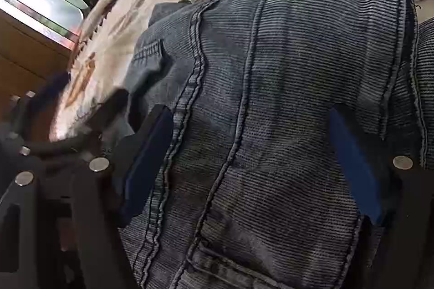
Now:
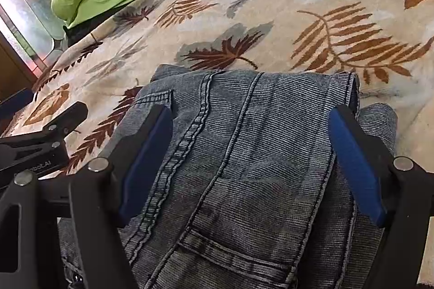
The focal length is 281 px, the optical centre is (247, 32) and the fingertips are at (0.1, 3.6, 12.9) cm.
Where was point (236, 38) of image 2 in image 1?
out of view
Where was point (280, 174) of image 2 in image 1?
[314, 155]
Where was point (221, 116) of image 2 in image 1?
[221, 74]
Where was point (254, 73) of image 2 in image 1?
[255, 1]
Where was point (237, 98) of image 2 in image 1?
[237, 45]
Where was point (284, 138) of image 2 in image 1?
[315, 99]
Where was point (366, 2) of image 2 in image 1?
out of view
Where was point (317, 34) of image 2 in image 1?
out of view
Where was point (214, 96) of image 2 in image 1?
[208, 45]
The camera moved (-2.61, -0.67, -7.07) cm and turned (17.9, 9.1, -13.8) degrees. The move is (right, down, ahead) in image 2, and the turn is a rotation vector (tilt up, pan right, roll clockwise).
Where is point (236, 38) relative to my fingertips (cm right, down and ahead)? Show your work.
Match in image 1: out of view, so can't triangulate
Depth by eye ≈ 38.7 cm
Right of the camera ≈ -1.6 cm
Down from the camera ≈ 0.7 cm
From the fingertips = (right, down, depth) - fingertips = (-1.6, 0.7, 38.7) - (0.1, 3.6, 12.9) = (-1.7, -2.9, 25.8) cm
Between the fingers? no
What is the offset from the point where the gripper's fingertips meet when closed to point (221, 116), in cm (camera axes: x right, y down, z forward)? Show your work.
Match in image 1: (221, 74)
Lens distortion: small
Corrected for the turn = (221, 74) rotated by (-17.9, -9.1, 13.8) degrees = (148, 159)
Disparity in x = 148 - 221 = -73 px
Pixels from centre = 148 - 247 = -99 px
Depth = (focal length × move right - pixels from centre × move ahead) / disparity = (281 × (-2.61) - (-99) × (-7.07)) / (-73) = (-733.41 - 699.93) / (-73) = -1433.34 / (-73) = 19.6 cm
Right of the camera ≈ -1.9 cm
Down from the camera ≈ 6.1 cm
From the fingertips = (right, down, depth) - fingertips = (-1.9, 6.1, 19.6) - (0.1, 3.6, 12.9) = (-2.0, 2.5, 6.7) cm
Between the fingers? no
